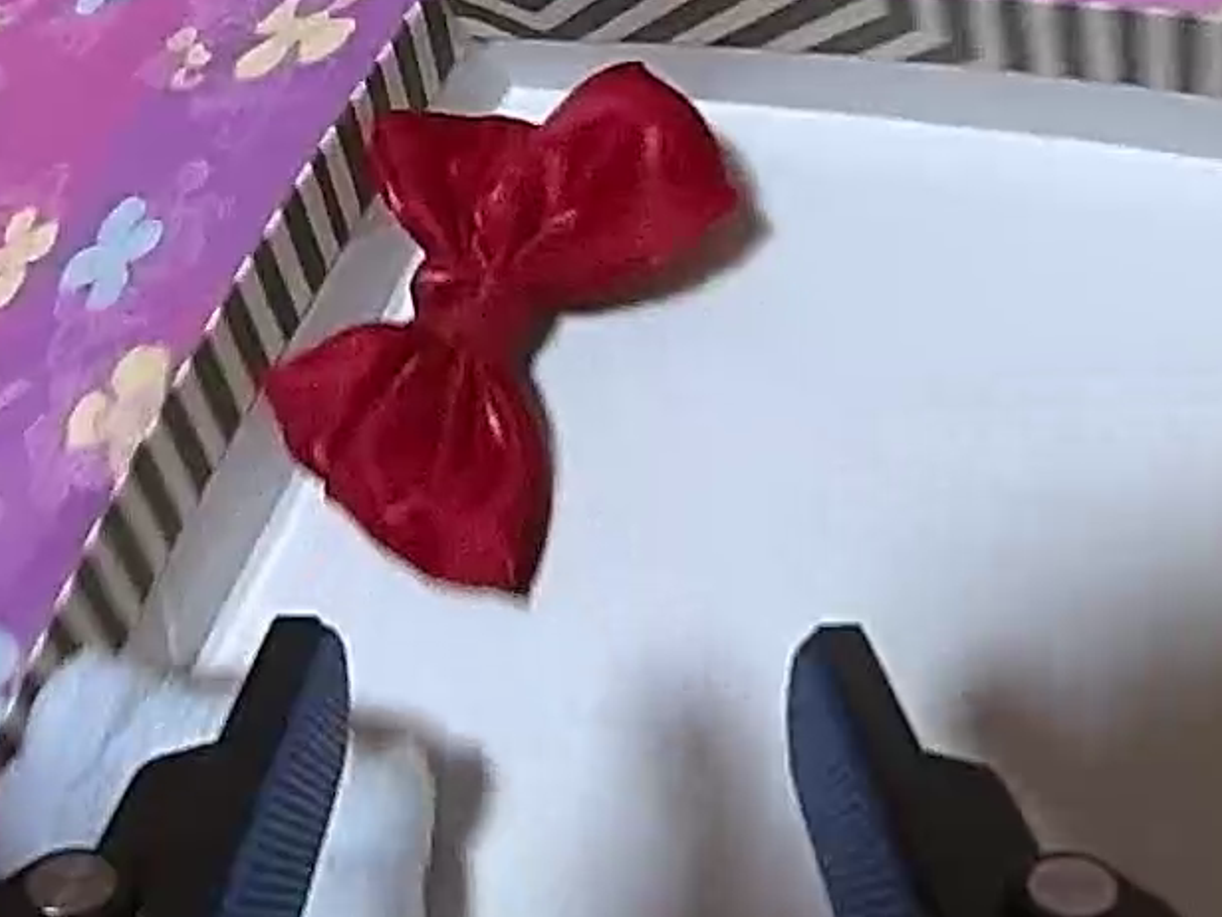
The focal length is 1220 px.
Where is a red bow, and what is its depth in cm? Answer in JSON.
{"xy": [415, 419], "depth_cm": 23.4}
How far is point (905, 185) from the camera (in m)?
0.233
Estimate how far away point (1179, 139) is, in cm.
20.4
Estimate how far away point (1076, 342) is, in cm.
20.0
